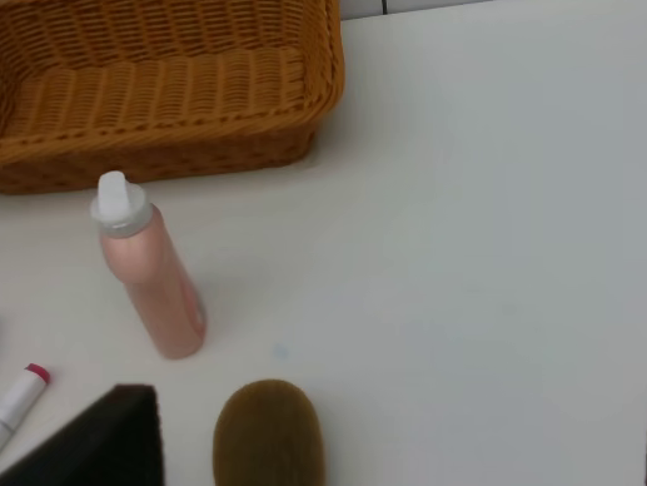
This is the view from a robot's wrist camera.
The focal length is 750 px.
Prompt: If this photo were rotated 90 degrees clockwise, would the pink bottle seen at <152, 272> end up below or above the kiwi seen at <267, 449>?
Response: above

Prompt: If the pink bottle seen at <152, 272> were pulled directly toward the kiwi seen at <267, 449>, would it move to the left or right in the image?
Response: right

Prompt: Suppose you tipped the photo onto its side so its top edge faced right. Which of the pink bottle seen at <152, 272> or the kiwi seen at <267, 449> would sit nearer the left edge?
Response: the kiwi

